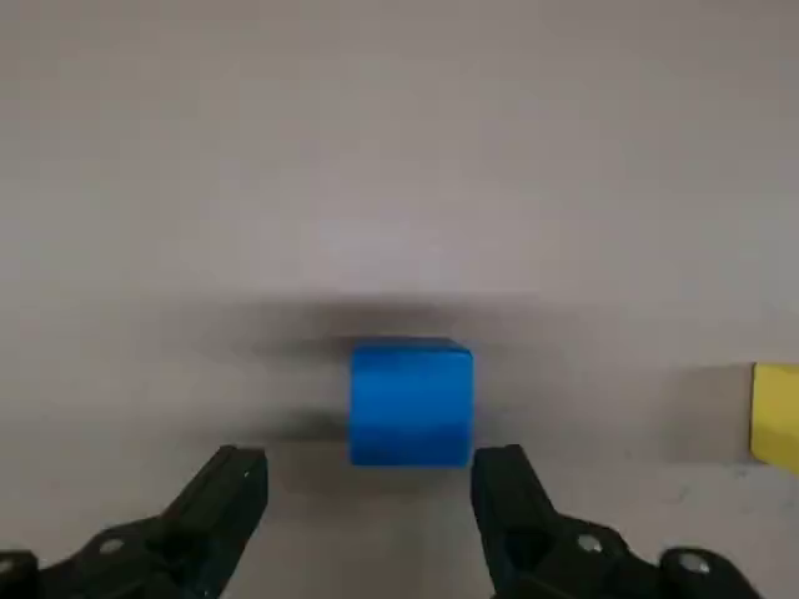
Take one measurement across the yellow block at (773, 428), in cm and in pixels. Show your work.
Physical span ~ 5.0 cm
Endpoints: (773, 365), (773, 464)
Apparent span = 464 - 365 = 99 px
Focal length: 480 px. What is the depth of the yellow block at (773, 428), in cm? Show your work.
Distance from the camera = focal length * physical span / apparent span = 480 * 5.0 / 99 = 24.2 cm
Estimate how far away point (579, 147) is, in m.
0.243
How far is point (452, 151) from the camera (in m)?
0.240
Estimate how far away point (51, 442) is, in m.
0.233
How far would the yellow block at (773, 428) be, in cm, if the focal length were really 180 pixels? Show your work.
Distance from the camera = focal length * physical span / apparent span = 180 * 5.0 / 99 = 9.1 cm
